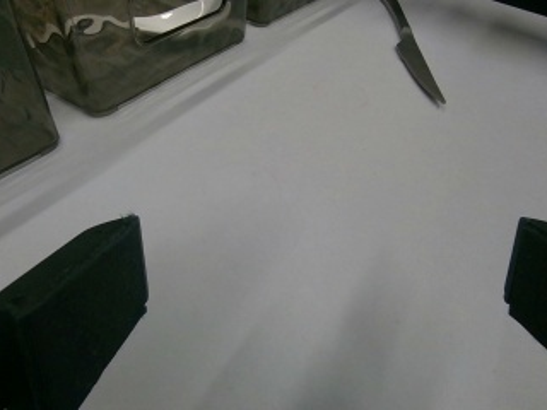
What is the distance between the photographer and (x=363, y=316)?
15.4 centimetres

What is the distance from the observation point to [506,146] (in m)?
0.250

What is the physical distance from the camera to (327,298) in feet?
0.521

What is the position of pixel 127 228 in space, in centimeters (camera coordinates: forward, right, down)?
(7.8, -3.0, 0.5)

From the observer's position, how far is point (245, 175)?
203 millimetres

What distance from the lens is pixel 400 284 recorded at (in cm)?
16.7

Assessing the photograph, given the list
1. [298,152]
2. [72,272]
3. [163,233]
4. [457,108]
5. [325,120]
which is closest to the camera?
[72,272]

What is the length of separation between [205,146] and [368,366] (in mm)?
142

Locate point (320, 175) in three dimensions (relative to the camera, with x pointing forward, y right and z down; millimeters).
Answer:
(210, 27, -17)

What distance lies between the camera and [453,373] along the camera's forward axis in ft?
0.467

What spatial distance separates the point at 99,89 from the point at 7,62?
0.052 m

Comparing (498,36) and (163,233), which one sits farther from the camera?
(498,36)

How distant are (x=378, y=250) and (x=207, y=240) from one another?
3.22 inches

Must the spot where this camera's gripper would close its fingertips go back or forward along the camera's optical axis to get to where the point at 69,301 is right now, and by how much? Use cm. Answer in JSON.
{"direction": "back", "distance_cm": 5.2}

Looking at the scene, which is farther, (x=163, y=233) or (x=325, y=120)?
(x=325, y=120)

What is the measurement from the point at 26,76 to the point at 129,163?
0.057 metres

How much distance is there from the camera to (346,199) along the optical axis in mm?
199

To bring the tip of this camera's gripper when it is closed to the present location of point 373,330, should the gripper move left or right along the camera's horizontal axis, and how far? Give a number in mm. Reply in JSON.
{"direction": "right", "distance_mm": 26}

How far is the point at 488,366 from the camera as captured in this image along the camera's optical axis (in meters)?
0.146

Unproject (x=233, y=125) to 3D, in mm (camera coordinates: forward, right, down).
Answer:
(230, -24, -49)

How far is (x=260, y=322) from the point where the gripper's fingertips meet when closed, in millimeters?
57

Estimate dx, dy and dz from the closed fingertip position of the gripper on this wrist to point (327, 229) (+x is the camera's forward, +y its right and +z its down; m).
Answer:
(0.071, 0.011, 0.005)

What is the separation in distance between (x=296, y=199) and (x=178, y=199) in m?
0.060

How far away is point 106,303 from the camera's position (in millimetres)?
71

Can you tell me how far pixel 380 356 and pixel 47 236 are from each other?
148 mm

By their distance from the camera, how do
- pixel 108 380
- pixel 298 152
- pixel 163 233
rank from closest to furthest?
1. pixel 108 380
2. pixel 163 233
3. pixel 298 152

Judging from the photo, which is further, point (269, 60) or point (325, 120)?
point (269, 60)
